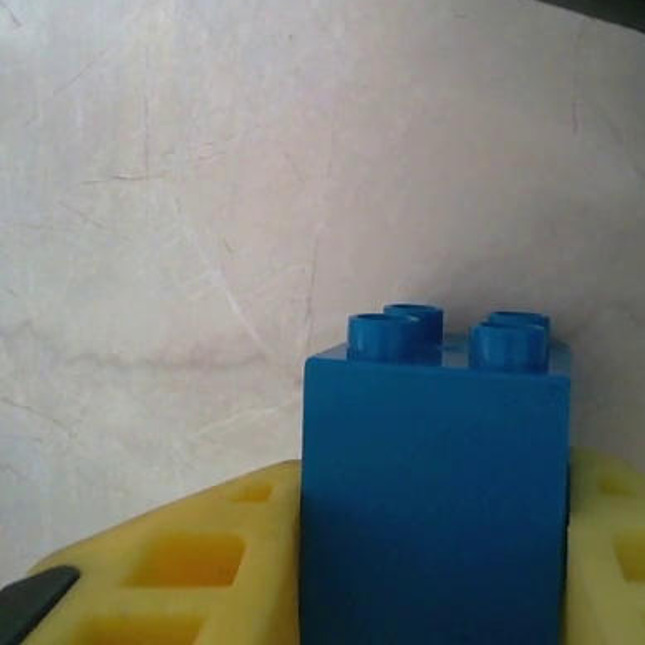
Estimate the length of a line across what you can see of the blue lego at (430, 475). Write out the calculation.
Physical size ≈ 3.0 cm
Endpoints: (302, 473), (567, 478)
Size in pixels = √((567 − 302)² + (478 − 473)²) = 265 px
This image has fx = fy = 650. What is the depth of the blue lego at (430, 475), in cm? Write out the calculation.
Distance from the camera = focal length × physical size ÷ size in pixels = 650 × 3.0 ÷ 265 = 7.4 cm
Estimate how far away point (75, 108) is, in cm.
13.9
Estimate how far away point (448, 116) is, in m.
0.11
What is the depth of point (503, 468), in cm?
7.2
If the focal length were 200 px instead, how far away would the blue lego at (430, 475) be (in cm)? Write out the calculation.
Distance from the camera = focal length × physical size ÷ size in pixels = 200 × 3.0 ÷ 265 = 2.3 cm
